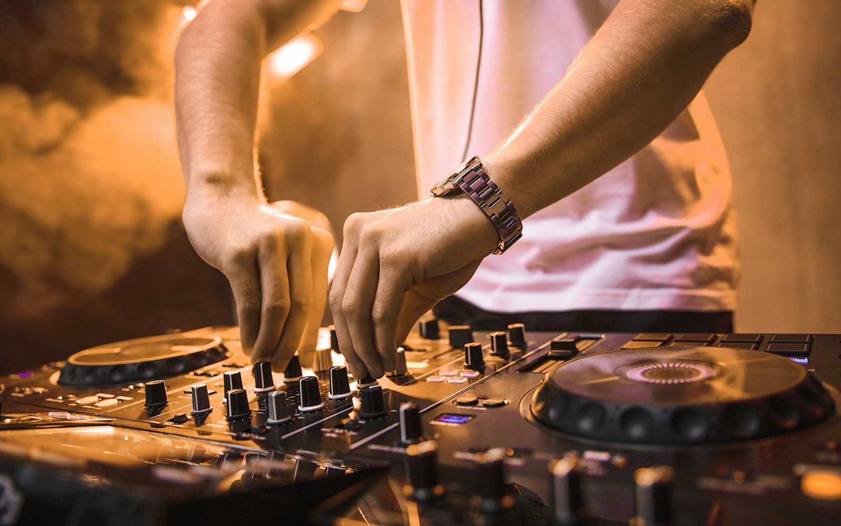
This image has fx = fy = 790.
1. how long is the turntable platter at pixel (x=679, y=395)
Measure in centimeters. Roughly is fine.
15cm.
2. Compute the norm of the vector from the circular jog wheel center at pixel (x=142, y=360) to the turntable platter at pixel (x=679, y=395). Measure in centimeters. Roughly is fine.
45cm.
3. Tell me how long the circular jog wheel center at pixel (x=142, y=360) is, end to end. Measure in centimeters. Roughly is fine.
14cm.
